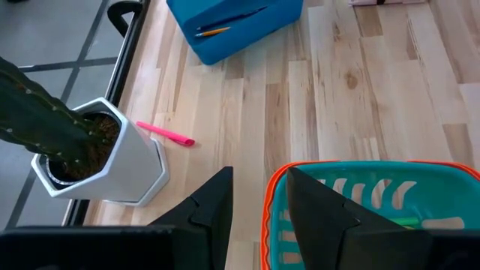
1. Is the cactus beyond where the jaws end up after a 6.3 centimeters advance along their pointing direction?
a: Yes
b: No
a
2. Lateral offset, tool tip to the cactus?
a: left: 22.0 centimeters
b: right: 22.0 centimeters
a
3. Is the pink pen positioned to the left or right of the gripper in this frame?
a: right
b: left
b
